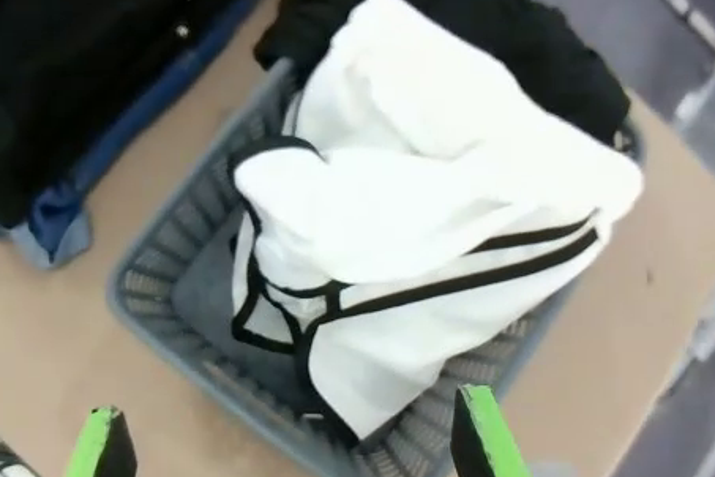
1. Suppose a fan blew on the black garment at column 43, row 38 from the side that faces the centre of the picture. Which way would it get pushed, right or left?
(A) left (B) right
A
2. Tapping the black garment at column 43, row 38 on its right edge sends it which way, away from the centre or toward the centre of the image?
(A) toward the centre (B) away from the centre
B
